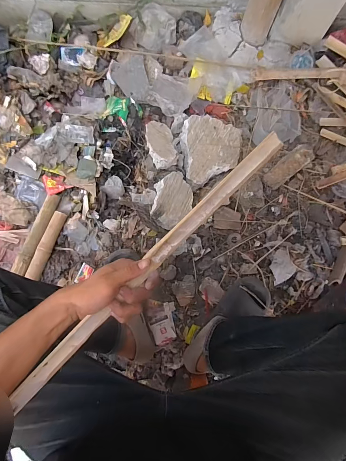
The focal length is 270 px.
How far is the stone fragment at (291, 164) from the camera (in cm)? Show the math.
Edges: (265, 185), (311, 148)
True size ≈ 18.1 cm
Size in pixels = √((311 − 265)² + (185 − 148)²) = 59 px
Depth = focal length × true size / size in pixels = 270 × 18.1 / 59 = 82.8 cm
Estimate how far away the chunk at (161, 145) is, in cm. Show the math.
Edges: (154, 120), (167, 169)
True size ≈ 15.8 cm
Size in pixels = √((167 − 154)² + (169 − 120)²) = 51 px
Depth = focal length × true size / size in pixels = 270 × 15.8 / 51 = 83.6 cm
